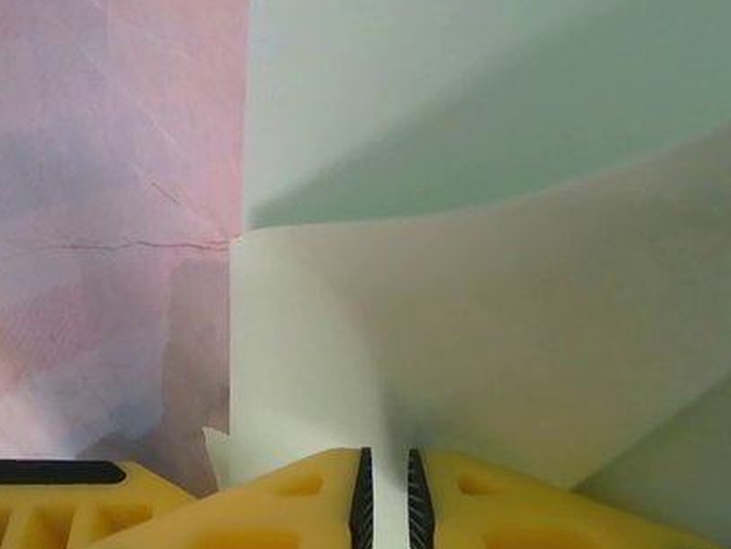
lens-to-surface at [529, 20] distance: 6.3 cm
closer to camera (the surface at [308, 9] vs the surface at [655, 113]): The surface at [655, 113]
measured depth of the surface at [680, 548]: 6.5 cm
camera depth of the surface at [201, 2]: 9.4 cm
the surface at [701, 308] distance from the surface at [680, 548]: 2.2 cm
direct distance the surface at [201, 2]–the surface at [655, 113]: 6.3 cm
